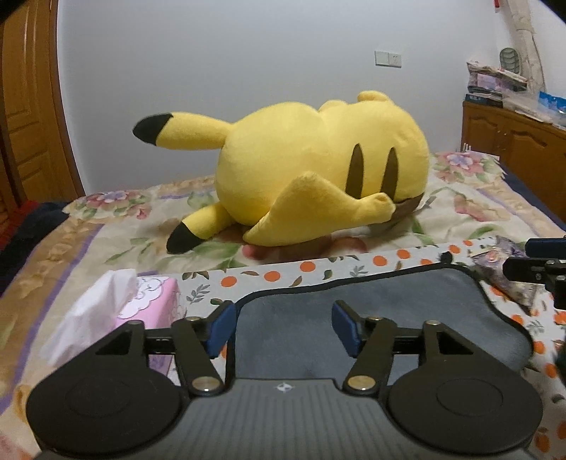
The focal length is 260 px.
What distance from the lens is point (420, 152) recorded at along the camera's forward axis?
38.7cm

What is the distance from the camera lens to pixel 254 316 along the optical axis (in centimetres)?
27.1

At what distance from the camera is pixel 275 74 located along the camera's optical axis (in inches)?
47.01

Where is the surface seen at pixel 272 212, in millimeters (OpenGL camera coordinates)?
(-18, 43, -346)

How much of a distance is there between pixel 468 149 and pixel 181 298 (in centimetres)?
187.3

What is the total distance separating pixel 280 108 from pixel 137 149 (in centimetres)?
130.7

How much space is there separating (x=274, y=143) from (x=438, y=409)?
380 mm

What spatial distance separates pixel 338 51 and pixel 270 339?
149.1cm

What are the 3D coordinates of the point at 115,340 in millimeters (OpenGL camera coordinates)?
(-64, -36, -79)

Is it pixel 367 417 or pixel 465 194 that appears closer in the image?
pixel 367 417

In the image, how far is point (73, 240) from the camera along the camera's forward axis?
44.6 centimetres

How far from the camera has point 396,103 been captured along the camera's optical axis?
1313mm

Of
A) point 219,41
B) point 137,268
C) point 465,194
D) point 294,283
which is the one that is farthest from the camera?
point 219,41

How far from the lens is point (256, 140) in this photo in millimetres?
373

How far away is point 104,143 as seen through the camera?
49.22 inches

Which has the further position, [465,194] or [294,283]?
[465,194]

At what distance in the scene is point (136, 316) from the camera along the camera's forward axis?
0.207 metres

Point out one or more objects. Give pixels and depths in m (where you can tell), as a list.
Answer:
- big yellow Pikachu plush (311, 184): 0.309 m
- grey towel (371, 311)
- floral bedspread (106, 226): 0.511 m
- wooden cabinet (524, 149)
- orange-dotted cloth (318, 269): 0.348 m
- pink tissue pack (117, 304): 0.205 m
